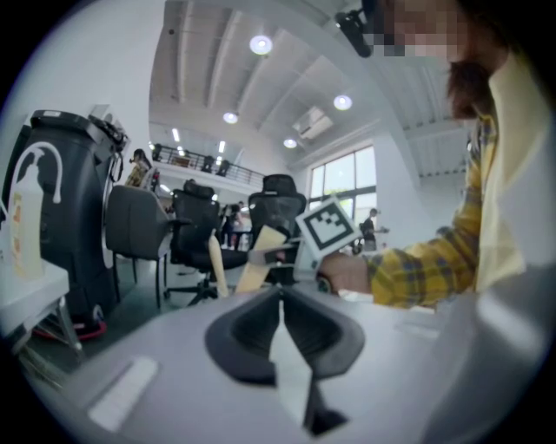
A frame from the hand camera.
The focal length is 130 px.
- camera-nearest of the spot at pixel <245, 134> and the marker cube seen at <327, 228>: marker cube seen at <327, 228>
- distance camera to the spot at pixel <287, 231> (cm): 101
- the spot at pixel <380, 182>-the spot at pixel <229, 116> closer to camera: spot at pixel <380, 182>
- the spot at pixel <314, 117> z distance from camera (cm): 391
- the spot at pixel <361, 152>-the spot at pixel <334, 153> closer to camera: spot at pixel <361, 152>
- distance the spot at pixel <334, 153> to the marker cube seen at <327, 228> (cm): 585
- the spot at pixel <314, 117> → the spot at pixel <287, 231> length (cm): 500
